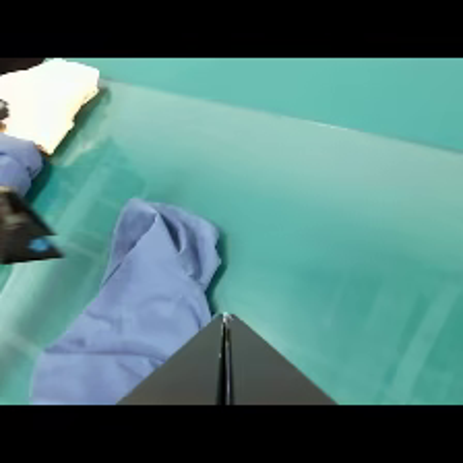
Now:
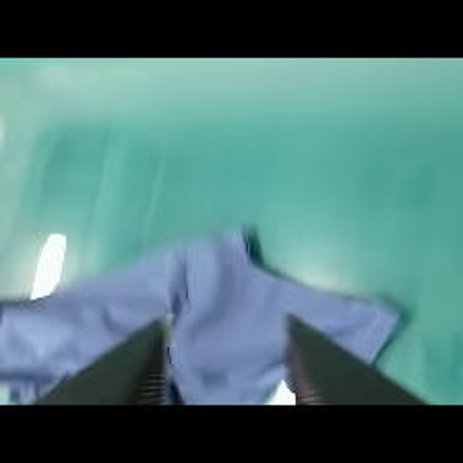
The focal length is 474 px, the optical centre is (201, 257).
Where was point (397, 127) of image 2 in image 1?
[428, 228]
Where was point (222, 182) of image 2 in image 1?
[299, 226]
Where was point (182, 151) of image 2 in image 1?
[274, 197]
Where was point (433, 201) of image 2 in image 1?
[442, 277]
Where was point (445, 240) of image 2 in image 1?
[445, 302]
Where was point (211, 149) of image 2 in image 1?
[296, 202]
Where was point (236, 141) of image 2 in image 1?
[316, 203]
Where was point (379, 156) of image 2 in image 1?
[413, 241]
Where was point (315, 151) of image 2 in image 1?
[371, 226]
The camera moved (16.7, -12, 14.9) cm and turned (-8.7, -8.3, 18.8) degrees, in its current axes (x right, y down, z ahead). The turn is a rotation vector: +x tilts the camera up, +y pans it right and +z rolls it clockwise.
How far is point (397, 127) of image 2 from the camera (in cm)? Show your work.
Same point in image 1: (428, 228)
Lens distortion: small
Without the rotation = (428, 228) rotated by (8.7, 8.3, -18.8) degrees = (491, 57)
Shift in x = 491 − 397 = 94 px
Pixels from centre = 491 − 201 = 290 px
Depth = (focal length × move right − pixels from centre × move ahead) ÷ shift = (474 × 16.7 − 290 × 14.9) ÷ 94 = (7915.8 − 4321) ÷ 94 = 3594.8 ÷ 94 = 38.2 cm
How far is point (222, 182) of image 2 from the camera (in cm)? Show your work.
Same point in image 1: (299, 226)
Lens distortion: small
Without the rotation = (299, 226) rotated by (8.7, 8.3, -18.8) degrees = (347, 107)
Shift in x = 347 − 222 = 125 px
Pixels from centre = 347 − 201 = 146 px
Depth = (focal length × move right − pixels from centre × move ahead) ÷ shift = (474 × 16.7 − 146 × 14.9) ÷ 125 = (7915.8 − 2175.4) ÷ 125 = 5740.4 ÷ 125 = 45.9 cm
